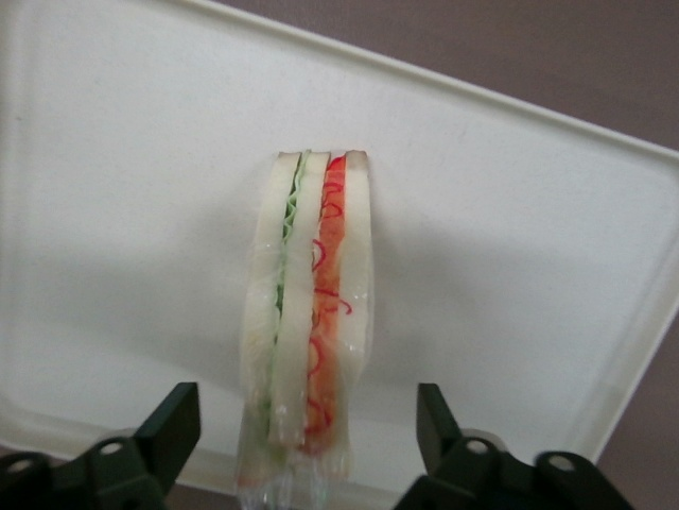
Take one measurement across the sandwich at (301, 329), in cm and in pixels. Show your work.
Actual size ≈ 4.9 cm
Edge pixels: (241, 328), (372, 332)
Size in pixels = √((372 − 241)² + (332 − 328)²) = 131 px
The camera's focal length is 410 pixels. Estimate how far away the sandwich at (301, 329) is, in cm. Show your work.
Distance = focal length × actual size / size in pixels = 410 × 4.9 / 131 = 15.3 cm
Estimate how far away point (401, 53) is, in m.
0.202
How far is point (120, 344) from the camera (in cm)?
23.9
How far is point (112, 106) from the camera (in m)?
0.205
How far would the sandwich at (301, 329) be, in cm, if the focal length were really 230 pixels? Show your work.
Distance = focal length × actual size / size in pixels = 230 × 4.9 / 131 = 8.6 cm
